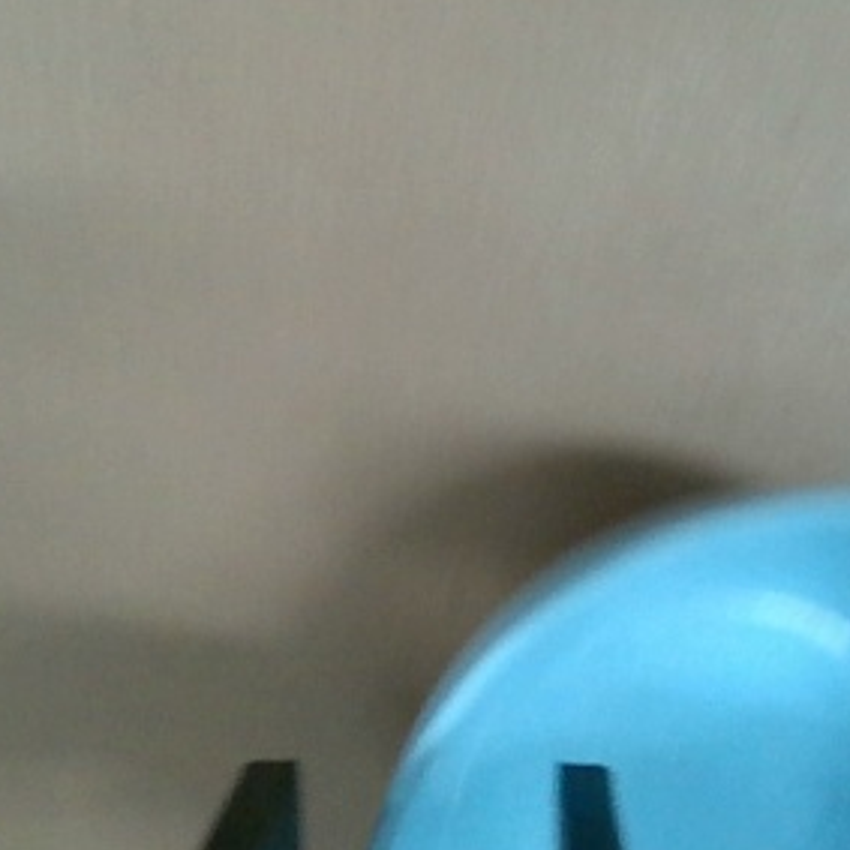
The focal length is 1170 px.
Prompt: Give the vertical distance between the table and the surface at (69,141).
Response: It's 0 mm up.

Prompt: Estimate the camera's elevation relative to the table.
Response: It's 189 mm up.

